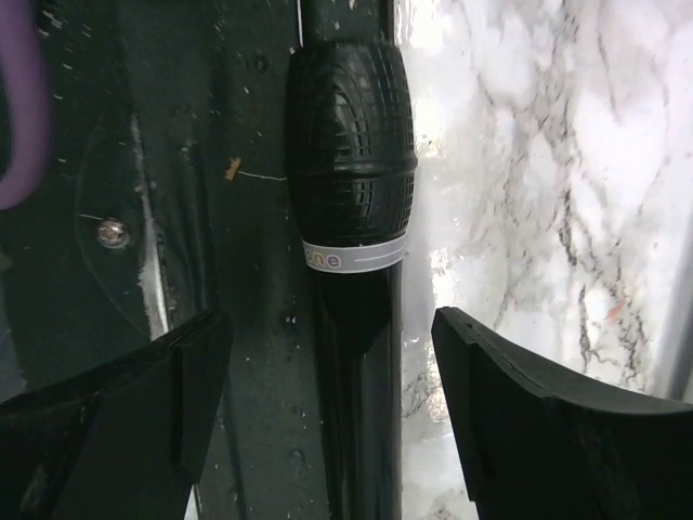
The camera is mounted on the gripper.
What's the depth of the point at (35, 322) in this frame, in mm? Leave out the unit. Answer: 167
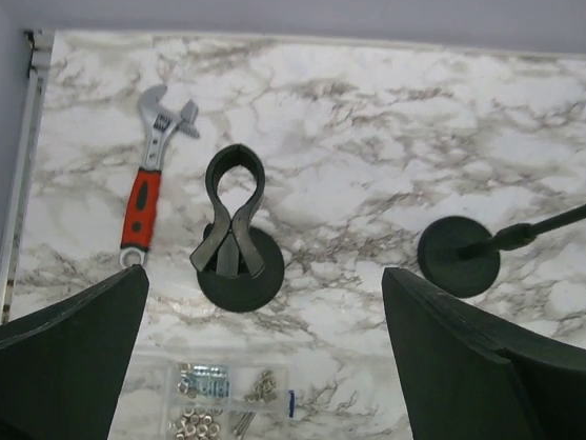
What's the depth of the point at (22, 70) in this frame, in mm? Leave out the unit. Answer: 581
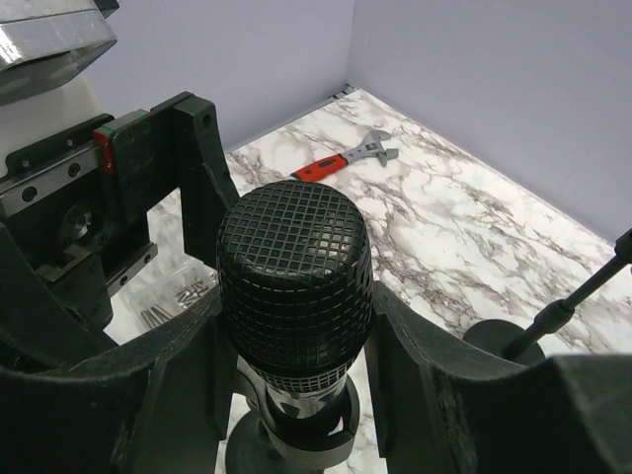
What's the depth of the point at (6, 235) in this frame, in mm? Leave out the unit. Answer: 115
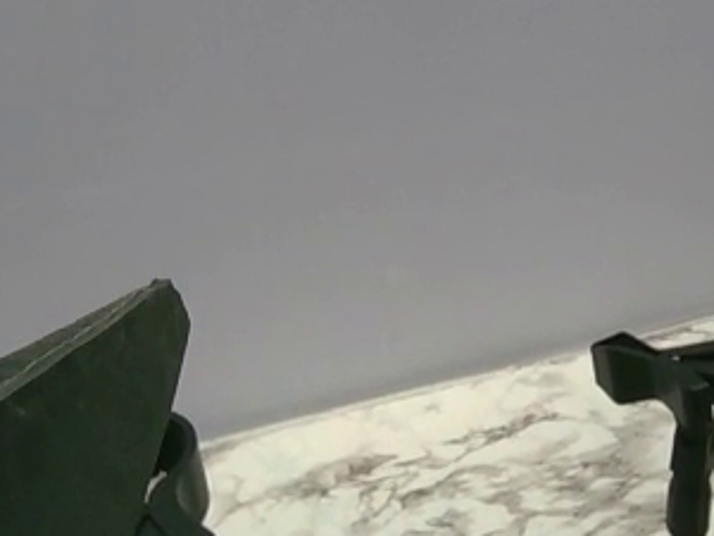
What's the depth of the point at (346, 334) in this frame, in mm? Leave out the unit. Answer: 817
